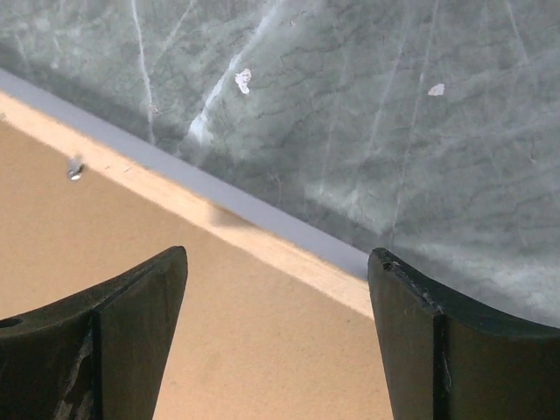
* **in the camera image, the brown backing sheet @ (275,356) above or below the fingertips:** below
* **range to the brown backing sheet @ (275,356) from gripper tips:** 2.6 inches
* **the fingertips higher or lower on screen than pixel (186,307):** higher
